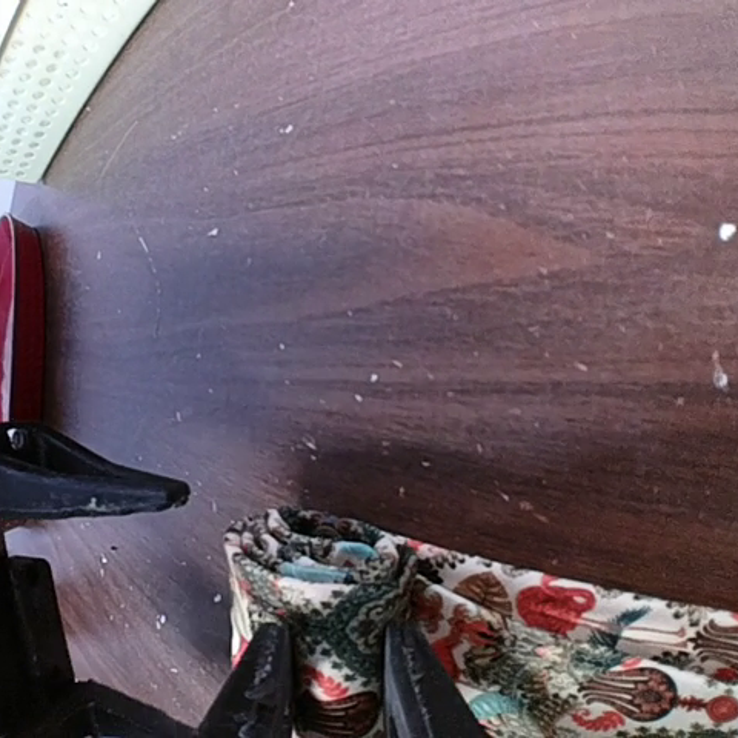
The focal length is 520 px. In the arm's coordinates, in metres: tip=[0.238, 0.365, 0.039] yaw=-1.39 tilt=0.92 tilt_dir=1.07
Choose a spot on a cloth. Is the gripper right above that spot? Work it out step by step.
Cloth: at (548, 654)
Going straight down, the gripper lands at: (337, 646)
Error right in the picture: about 0.035 m
Error up in the picture: about -0.001 m
Picture right, in the arm's axes = (cos(yaw), sin(yaw)) = (cos(-1.39), sin(-1.39)) = (0.180, -0.984)
Picture up, in the arm's axes = (-sin(yaw), cos(yaw)) = (0.984, 0.180)
Move = error right * picture right + error up * picture up = 0.035 * (0.180, -0.984) + (-0.001) * (0.984, 0.180) = (0.005, -0.035) m
Goal = tip + move = (0.238, 0.365) + (0.005, -0.035) = (0.243, 0.330) m
Length of the move = sqrt(0.005^2 + (-0.035)^2) = 0.035 m
Lined up (within 0.02 m)? 0.035 >= 0.02, so no
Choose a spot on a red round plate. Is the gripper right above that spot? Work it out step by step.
Red round plate: at (11, 400)
Going straight down, the gripper lands at: (337, 646)
Error right in the picture: about -0.306 m
Error up in the picture: about 0.062 m
Picture right, in the arm's axes = (cos(yaw), sin(yaw)) = (cos(-1.39), sin(-1.39)) = (0.180, -0.984)
Picture up, in the arm's axes = (-sin(yaw), cos(yaw)) = (0.984, 0.180)
Move = error right * picture right + error up * picture up = -0.306 * (0.180, -0.984) + 0.062 * (0.984, 0.180) = (0.006, 0.312) m
Goal = tip + move = (0.238, 0.365) + (0.006, 0.312) = (0.244, 0.677) m
Length of the move = sqrt(0.006^2 + 0.312^2) = 0.312 m
Lined up (within 0.02 m)? 0.312 >= 0.02, so no
